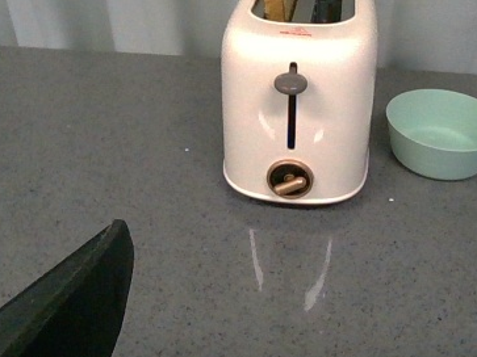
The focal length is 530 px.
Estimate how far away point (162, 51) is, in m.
0.76
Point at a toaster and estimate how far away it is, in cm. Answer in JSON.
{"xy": [297, 78], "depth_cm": 38.2}
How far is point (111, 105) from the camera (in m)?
0.64
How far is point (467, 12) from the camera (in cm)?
69.6
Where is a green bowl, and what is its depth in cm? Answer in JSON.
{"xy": [446, 134], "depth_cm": 58.5}
